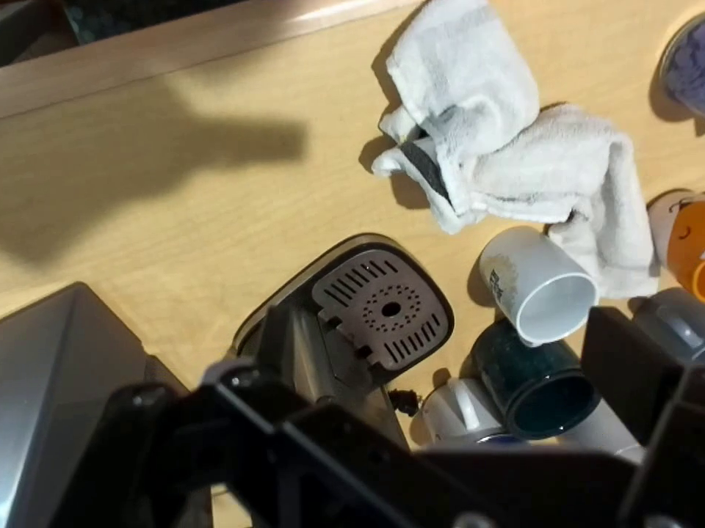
Q: Who's farther from the camera here, the surface at (310, 319) or the surface at (697, 334)?
A: the surface at (697, 334)
Q: From where the camera is, is the surface at (493, 299) the more distant one compared to the surface at (26, 328)? Answer yes or no.
A: yes
Q: the depth at the surface at (693, 69), in centimetres?
A: 42.5 centimeters
Q: What's the z-distance of the surface at (638, 103) from the camera, in centimetres?
A: 47.0 centimeters
Q: Distance of the surface at (609, 110) from the lens, in centimetres?
A: 46.6 centimeters
